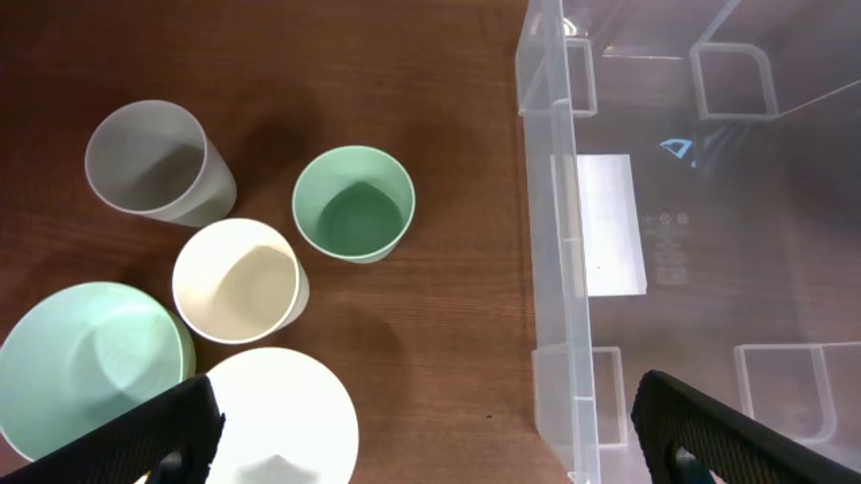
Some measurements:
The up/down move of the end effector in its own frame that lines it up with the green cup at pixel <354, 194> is 0.049 m down.
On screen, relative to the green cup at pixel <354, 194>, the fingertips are lower.
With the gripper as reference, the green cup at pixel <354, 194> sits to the left.
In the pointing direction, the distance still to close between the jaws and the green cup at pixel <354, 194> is 0.267 m.
